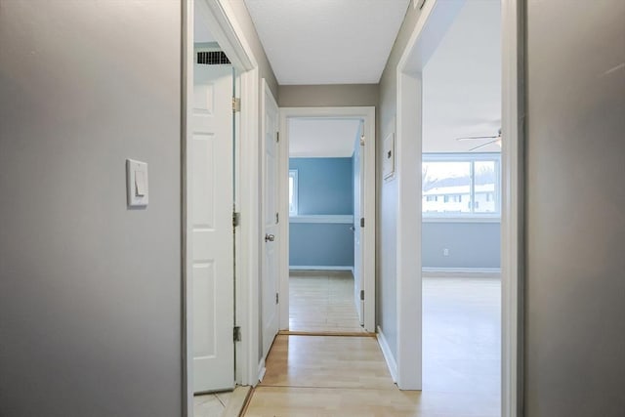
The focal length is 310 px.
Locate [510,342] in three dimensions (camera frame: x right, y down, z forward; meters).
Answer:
(0.55, 0.37, 0.87)

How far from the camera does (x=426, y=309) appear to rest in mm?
3703

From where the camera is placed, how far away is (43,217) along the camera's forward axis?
0.54 metres

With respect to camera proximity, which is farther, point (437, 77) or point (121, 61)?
point (437, 77)

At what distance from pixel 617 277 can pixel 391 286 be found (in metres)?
1.82

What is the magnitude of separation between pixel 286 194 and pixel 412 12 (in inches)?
67.4

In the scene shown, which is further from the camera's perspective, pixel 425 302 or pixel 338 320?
pixel 425 302

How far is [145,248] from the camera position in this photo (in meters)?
0.81

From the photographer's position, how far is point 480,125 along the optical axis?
4191 millimetres

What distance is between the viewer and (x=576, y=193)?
0.67 meters

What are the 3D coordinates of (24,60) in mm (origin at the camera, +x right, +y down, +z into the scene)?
(-458, -236, 498)

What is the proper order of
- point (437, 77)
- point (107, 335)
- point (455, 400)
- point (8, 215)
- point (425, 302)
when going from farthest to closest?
point (425, 302) → point (437, 77) → point (455, 400) → point (107, 335) → point (8, 215)

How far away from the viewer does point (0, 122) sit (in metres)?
0.46

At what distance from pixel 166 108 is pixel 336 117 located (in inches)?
86.3

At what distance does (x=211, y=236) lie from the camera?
1.89 m

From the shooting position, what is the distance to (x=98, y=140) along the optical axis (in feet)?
2.15

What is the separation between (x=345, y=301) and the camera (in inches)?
156

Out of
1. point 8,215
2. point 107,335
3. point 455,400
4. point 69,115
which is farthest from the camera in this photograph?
point 455,400

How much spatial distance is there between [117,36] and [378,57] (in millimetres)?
2105

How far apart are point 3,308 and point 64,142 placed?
0.29m

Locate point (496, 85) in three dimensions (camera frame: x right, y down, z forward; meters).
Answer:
(1.70, -1.14, 2.88)

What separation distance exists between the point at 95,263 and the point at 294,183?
5626 mm

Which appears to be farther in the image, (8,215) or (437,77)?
(437,77)
